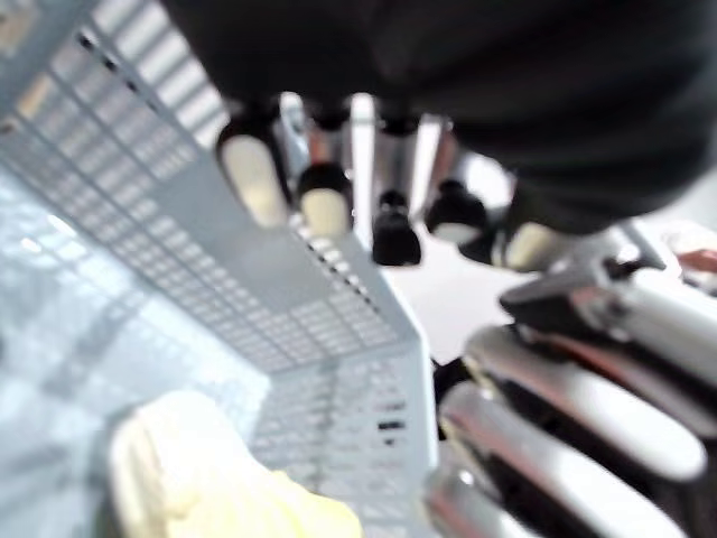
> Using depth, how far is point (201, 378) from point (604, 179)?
Looks like 32.3 cm.
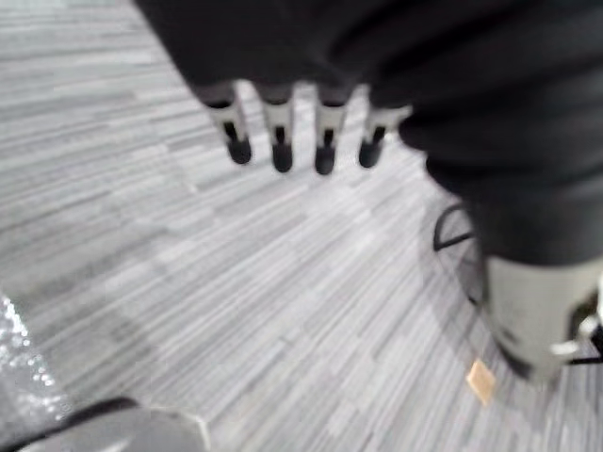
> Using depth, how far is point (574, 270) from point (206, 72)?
Looks like 9.8 cm.
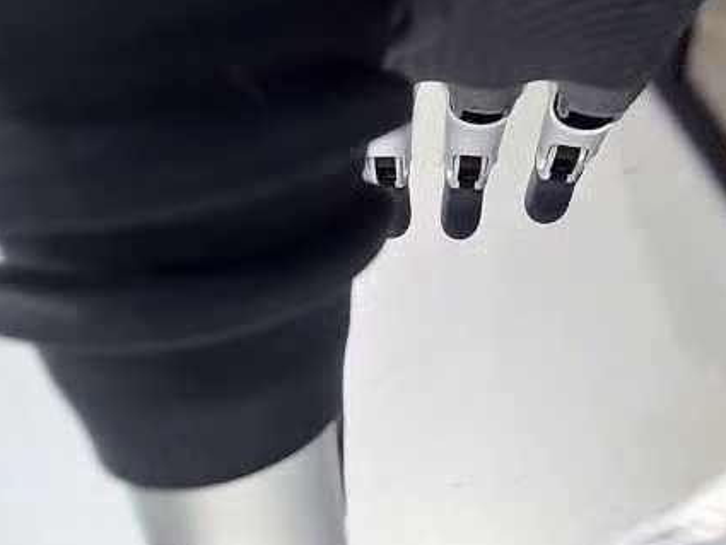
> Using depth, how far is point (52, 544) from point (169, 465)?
Looks like 63.8 cm.
